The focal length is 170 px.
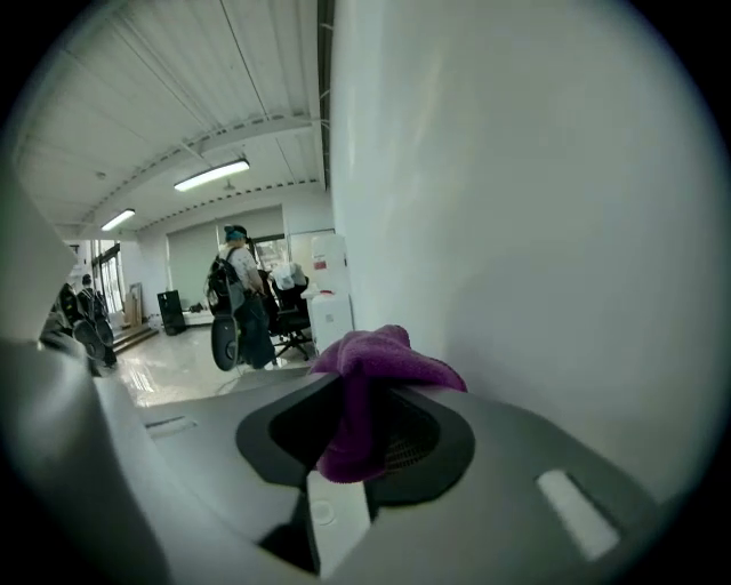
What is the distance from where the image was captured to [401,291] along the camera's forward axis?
0.29 metres

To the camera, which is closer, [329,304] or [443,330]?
[443,330]

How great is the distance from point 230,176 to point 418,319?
4.02 m

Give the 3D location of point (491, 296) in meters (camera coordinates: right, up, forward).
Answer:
(0.089, -0.005, 0.105)

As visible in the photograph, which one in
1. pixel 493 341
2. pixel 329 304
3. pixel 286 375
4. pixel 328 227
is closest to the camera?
pixel 493 341

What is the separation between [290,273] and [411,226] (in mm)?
2246

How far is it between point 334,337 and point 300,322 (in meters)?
1.06

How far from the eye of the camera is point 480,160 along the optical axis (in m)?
0.09

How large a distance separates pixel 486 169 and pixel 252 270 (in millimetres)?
1585

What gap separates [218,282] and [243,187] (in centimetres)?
328.6

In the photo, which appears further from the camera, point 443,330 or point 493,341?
point 443,330

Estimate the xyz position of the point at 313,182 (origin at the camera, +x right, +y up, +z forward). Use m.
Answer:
(-1.195, 2.498, 3.552)

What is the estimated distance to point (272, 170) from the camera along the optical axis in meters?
2.68

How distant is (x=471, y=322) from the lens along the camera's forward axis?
0.13 meters

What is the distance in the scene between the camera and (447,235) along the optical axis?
0.15 meters

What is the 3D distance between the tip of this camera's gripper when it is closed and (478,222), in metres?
0.14

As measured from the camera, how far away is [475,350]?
0.408 feet

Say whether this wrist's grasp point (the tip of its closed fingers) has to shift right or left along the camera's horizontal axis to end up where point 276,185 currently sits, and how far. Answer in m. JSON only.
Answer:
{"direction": "left", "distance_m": 2.001}

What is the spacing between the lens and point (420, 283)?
21.3 centimetres

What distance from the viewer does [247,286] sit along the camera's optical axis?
1.25 metres

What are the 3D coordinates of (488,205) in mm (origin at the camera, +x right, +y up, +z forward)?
(83, 57, 95)

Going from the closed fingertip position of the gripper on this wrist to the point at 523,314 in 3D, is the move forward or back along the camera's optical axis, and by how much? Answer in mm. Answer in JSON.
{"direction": "back", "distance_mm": 26}

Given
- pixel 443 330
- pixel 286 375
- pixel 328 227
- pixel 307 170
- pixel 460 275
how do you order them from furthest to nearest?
pixel 328 227, pixel 307 170, pixel 286 375, pixel 443 330, pixel 460 275

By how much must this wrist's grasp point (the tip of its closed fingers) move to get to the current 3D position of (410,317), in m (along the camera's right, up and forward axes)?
(0.078, 0.010, 0.155)

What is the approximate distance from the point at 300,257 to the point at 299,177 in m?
1.75

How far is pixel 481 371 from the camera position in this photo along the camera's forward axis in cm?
11.7

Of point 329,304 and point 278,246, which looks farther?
point 278,246
